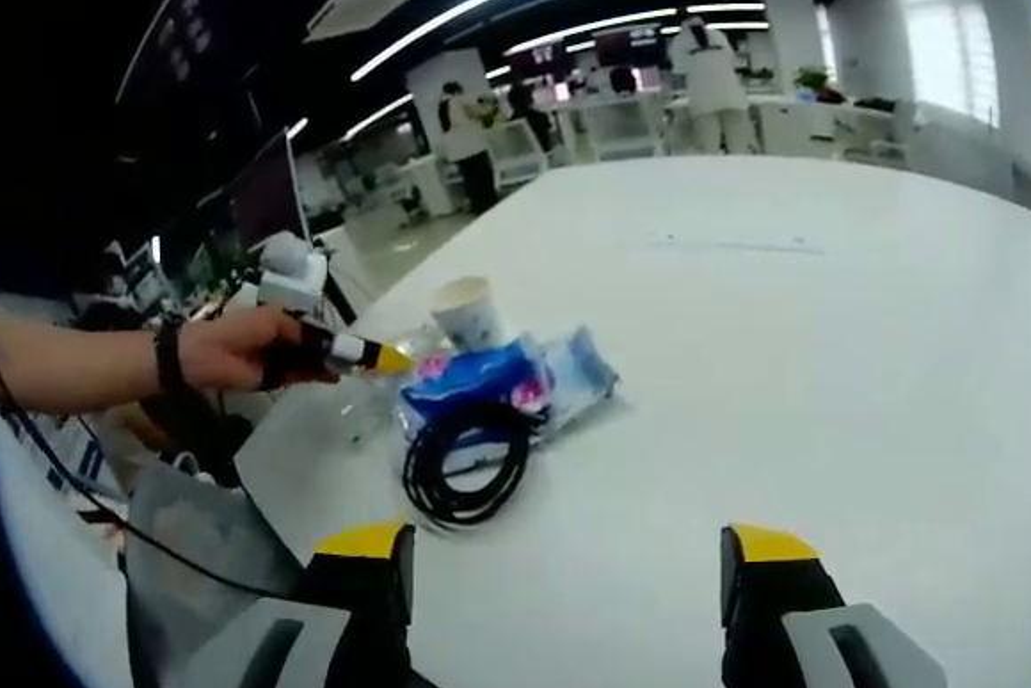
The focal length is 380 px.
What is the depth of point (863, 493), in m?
0.18
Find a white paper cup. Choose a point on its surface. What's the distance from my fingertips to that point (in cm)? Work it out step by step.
Where the fingertips would meet: pixel (589, 504), depth ≈ 12.8 cm
White paper cup: pixel (463, 312), depth ≈ 36.3 cm
Forward = object depth - fingertip depth = 36.3 - 12.8 = 23.5 cm
Right of the fingertips ≈ -10.5 cm
Down from the fingertips ≈ -9.4 cm
Distance = √(forward² + right² + down²) = √(23.5² + (-10.5)² + (-9.4)²) = 27.4 cm
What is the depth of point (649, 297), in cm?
43.5
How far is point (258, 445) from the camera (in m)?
0.41
